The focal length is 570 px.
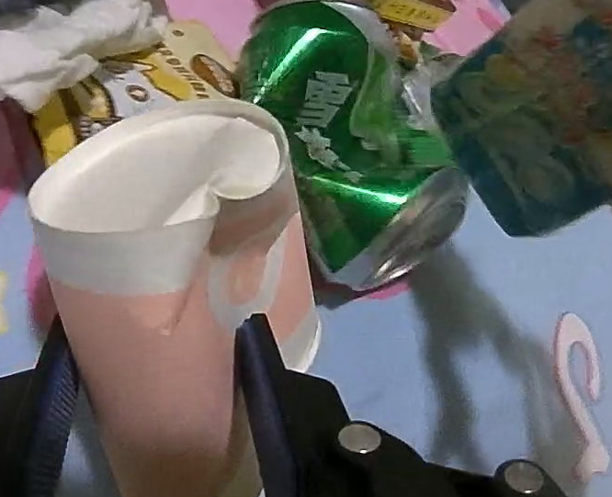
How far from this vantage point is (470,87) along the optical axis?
16.5 cm

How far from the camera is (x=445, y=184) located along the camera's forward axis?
0.591ft

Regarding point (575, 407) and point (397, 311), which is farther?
point (575, 407)

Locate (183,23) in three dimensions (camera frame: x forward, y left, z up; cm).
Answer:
(21.2, 4.7, 9.1)

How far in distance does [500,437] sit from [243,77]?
0.649ft

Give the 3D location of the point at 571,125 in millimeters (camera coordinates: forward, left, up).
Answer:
(150, -80, 32)

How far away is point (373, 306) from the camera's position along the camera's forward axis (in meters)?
0.223

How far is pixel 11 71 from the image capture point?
113 mm

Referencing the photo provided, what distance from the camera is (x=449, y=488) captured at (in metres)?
0.080

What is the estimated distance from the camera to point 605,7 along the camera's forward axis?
4.98 inches

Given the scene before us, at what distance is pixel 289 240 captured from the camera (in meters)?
0.134

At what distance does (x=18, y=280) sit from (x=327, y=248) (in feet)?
0.304

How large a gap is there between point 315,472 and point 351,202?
10.2cm

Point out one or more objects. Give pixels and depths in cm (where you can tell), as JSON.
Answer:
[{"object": "crumpled white napkin", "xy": [55, 41], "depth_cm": 12.2}, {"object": "crushed green drink can", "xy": [349, 143]}]

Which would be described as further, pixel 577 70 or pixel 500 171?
pixel 500 171

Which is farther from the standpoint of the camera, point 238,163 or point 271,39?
point 271,39

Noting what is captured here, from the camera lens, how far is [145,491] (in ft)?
0.354

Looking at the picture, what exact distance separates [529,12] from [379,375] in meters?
0.138
